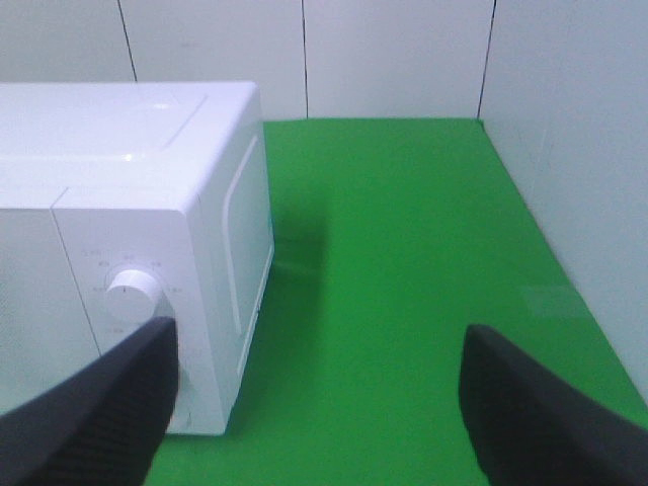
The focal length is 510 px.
How far away from the viewer does pixel (x=165, y=26) sit? Use cm. Say it as you would aloud.
Answer:
Ninety-five centimetres.
How far off is pixel (x=509, y=447) from whoever took this picture? Use cm. Say it as you would aloud.
Answer:
Ten centimetres.
What's the distance from my viewpoint to pixel (x=72, y=62)? Use cm. Say it as you would aloud.
Answer:
Ninety-nine centimetres.
In terms of depth, which comes first from the camera: pixel (x=568, y=71) or pixel (x=72, y=143)?
Answer:
Pixel (x=72, y=143).
Is pixel (x=632, y=59) at less than 100 centimetres from the camera? True or false?
Answer:
True.
Guess how far pixel (x=584, y=94) is from the lens. Use cm. Say it as you would aloud.
Answer:
Sixty-one centimetres.
In three-dimensional space, how far apart are pixel (x=509, y=447) and pixel (x=72, y=143)? Use cm. Say it as you would aloud.
Answer:
Forty-two centimetres.
how far pixel (x=165, y=26) from pixel (x=632, y=59)
Use cm. Say it as you would aloud.
Answer:
Seventy-seven centimetres.
